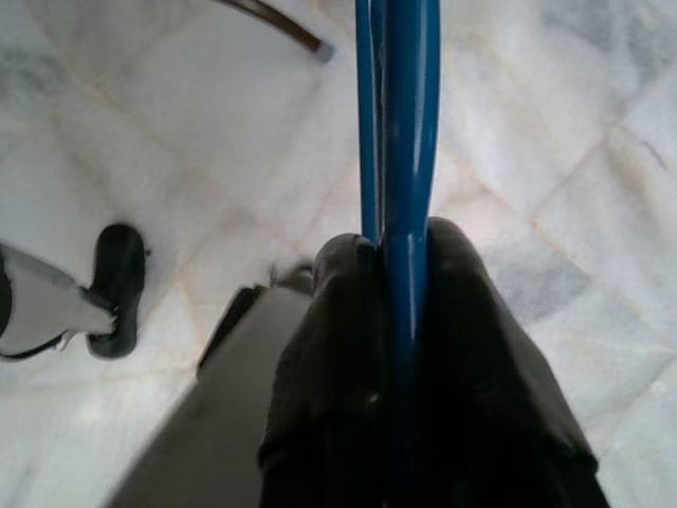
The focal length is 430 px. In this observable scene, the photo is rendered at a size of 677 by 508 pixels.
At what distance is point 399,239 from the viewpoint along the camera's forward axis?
0.228ft

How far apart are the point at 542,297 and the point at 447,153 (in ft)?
0.85

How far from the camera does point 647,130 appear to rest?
24.89 inches

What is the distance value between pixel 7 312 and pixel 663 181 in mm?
839

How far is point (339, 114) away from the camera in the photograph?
0.61m

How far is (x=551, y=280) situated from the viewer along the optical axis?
25.18 inches

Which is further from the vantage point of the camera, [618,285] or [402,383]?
[618,285]

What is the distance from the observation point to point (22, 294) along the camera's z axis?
1.254 feet

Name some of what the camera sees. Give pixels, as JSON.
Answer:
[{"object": "blue hanger", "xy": [396, 116]}]

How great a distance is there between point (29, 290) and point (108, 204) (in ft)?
0.80

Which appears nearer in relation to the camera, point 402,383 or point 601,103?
point 402,383

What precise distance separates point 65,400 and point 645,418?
88.3 cm

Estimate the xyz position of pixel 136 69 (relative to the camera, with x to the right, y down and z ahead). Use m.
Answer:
(-0.284, -0.252, 0.597)

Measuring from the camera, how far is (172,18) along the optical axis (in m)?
0.59

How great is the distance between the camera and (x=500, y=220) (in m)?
0.63

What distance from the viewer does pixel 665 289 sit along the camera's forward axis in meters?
0.65

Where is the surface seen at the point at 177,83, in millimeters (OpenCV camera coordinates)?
(-228, -233, 600)
